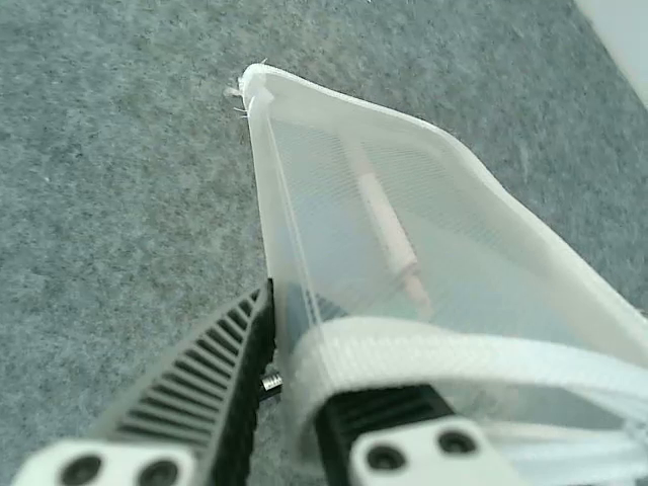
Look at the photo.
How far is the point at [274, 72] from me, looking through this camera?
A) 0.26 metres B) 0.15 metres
A
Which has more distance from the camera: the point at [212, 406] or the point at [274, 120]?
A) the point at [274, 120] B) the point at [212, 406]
A
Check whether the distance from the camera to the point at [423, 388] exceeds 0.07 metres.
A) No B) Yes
B
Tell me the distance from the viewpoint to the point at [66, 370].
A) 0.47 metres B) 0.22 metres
B
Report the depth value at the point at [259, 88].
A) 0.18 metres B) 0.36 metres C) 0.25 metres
C
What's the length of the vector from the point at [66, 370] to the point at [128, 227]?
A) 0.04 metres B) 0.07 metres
B
